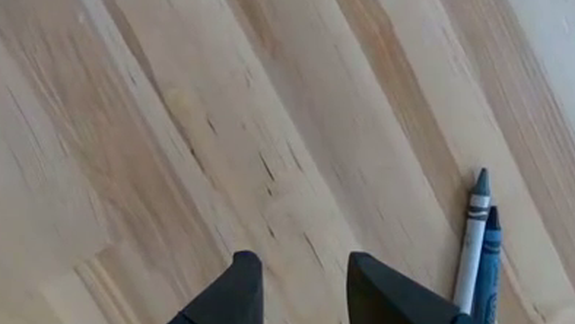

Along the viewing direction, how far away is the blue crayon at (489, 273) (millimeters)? About 231 mm
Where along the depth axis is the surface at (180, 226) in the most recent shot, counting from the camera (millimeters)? About 209 mm
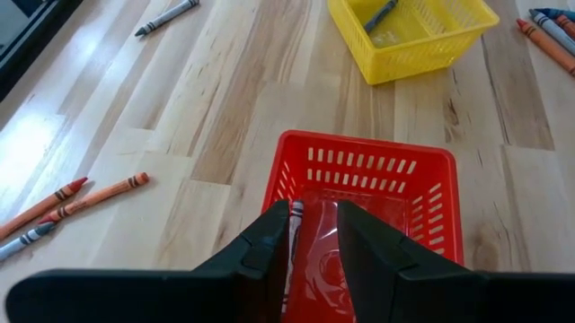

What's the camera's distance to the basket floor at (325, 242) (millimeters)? About 218 mm
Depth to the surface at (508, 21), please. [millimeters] About 317 mm
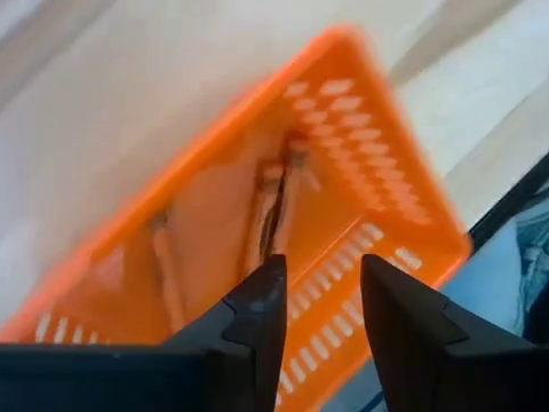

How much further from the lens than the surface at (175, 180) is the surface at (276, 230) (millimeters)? About 76 mm
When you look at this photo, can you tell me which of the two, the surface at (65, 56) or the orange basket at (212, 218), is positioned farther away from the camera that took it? The orange basket at (212, 218)
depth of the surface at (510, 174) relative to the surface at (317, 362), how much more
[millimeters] About 78 mm
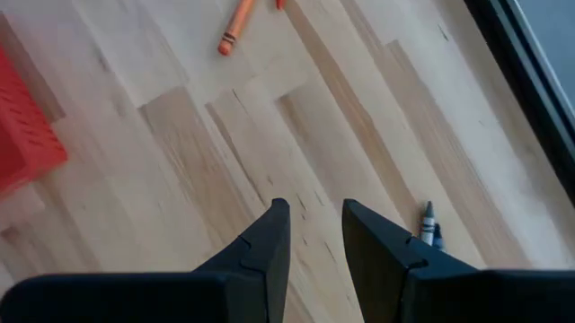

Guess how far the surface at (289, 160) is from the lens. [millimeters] About 226 mm
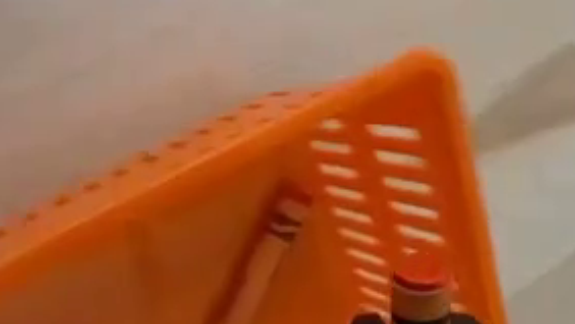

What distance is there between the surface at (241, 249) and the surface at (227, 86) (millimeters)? About 45 mm
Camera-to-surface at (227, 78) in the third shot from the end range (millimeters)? About 152 mm
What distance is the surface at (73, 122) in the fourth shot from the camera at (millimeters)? About 207 mm
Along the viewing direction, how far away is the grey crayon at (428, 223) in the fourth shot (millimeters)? About 232 mm
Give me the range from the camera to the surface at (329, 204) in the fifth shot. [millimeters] About 188 mm
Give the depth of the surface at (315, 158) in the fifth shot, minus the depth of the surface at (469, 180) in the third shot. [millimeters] -42 mm
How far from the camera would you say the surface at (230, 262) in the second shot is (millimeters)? About 61 mm
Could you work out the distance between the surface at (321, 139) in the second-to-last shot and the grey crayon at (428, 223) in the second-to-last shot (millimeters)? About 109 mm
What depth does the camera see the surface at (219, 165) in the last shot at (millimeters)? About 115 mm
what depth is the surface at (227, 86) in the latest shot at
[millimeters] About 177 mm
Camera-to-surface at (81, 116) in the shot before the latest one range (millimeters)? About 208 mm
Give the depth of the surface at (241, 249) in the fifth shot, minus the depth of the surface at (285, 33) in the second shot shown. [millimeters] -147 mm
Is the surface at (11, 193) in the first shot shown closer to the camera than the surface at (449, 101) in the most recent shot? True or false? False
